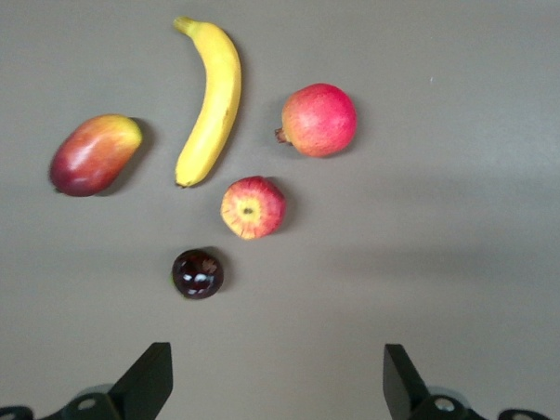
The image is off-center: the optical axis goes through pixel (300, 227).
Describe the apple's position with the gripper's fingertips as the reference point: three values x, y, z in inches, camera axes x right, y down, z forward. (-1.5, -3.3, 8.5)
Using camera axes x right, y down, z forward, what displacement in inches would take the gripper's fingertips to the banana? (-3.5, -7.9, 8.9)
